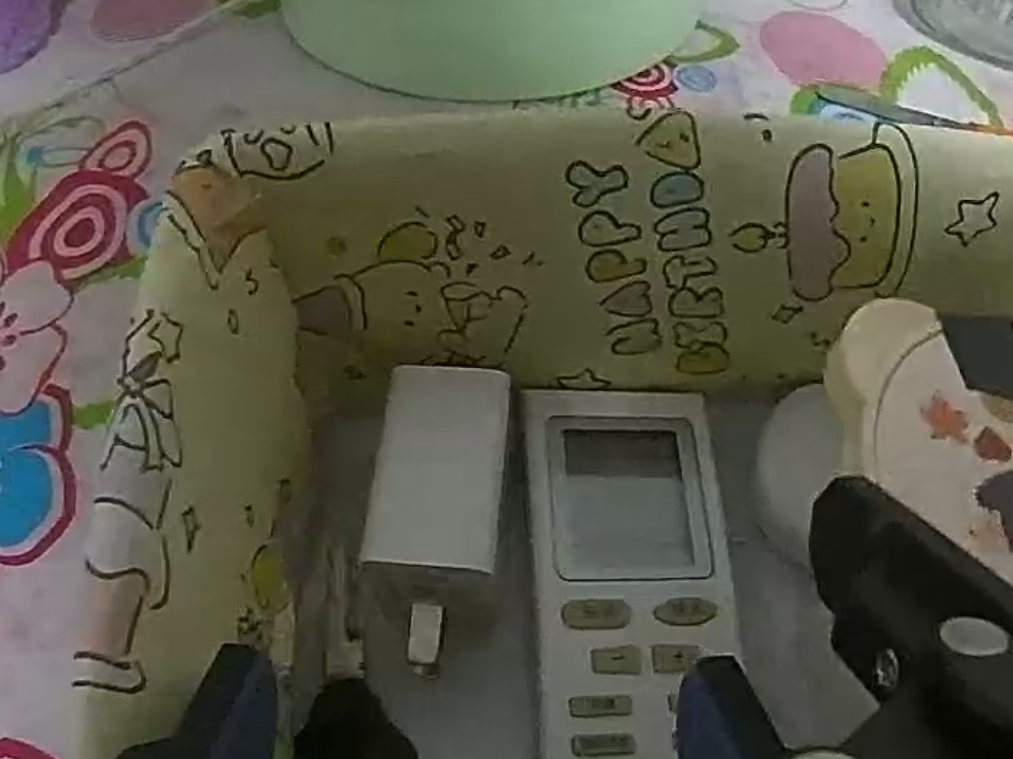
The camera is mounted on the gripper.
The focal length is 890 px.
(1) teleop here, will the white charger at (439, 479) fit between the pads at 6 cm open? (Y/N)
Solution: Y
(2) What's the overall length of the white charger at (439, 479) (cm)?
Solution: 6.2
